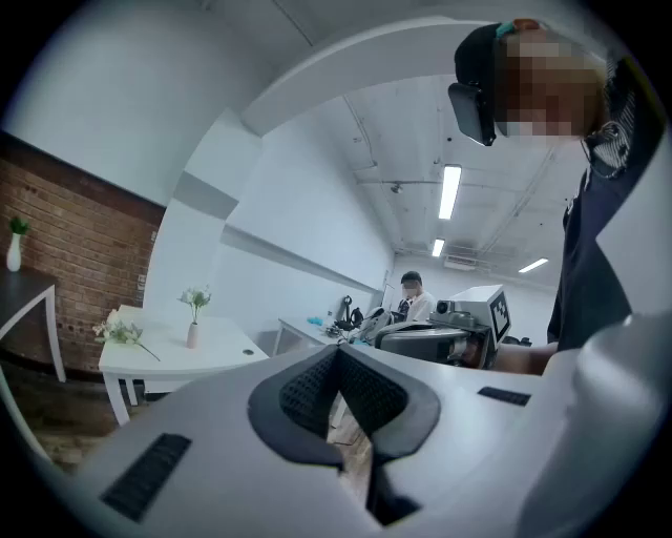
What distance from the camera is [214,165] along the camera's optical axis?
0.741 metres

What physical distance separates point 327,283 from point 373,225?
5.759 feet

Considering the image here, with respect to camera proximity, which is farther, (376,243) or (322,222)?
(376,243)

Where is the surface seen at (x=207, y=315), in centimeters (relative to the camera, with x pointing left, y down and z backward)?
(113.0, 43.3, -113.7)

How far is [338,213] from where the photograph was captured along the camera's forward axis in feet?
7.463

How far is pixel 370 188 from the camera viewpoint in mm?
2750

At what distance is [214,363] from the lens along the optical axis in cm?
55.5

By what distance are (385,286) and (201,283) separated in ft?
14.391

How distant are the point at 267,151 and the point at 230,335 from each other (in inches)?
59.64

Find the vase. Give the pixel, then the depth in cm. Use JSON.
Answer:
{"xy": [193, 334], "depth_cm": 57.7}

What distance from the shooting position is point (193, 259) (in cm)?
86.9

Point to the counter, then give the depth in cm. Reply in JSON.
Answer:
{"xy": [215, 355], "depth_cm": 60.9}

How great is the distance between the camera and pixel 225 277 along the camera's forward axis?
1.249 meters

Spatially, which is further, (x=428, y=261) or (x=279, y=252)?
(x=428, y=261)

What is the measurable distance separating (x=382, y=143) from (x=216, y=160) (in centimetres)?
212.5

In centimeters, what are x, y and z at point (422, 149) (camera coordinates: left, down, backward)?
(-119.7, -162.3, -175.6)

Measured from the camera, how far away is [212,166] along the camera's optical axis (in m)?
0.733

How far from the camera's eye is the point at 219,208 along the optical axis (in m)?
0.914

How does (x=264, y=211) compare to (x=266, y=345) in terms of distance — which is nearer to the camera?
(x=264, y=211)
